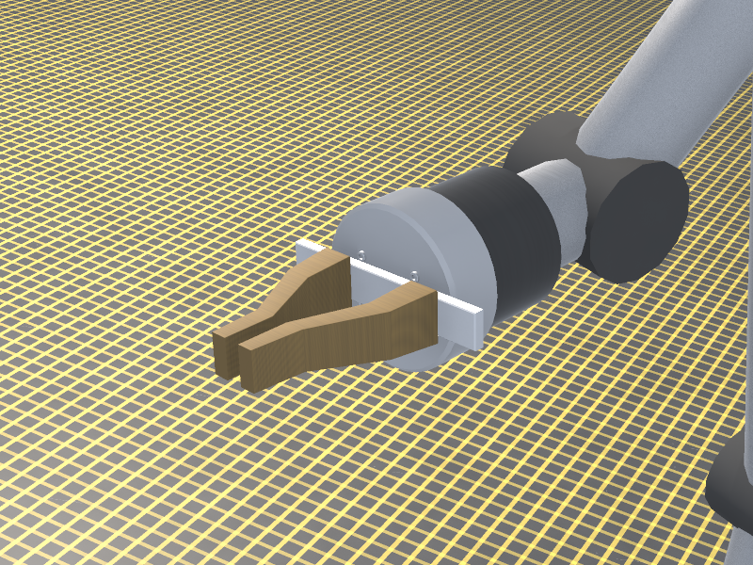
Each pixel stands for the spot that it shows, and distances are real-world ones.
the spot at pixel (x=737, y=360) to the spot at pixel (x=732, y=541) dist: 44.5 cm
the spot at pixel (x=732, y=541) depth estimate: 95.2 cm
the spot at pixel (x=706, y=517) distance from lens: 113.6 cm
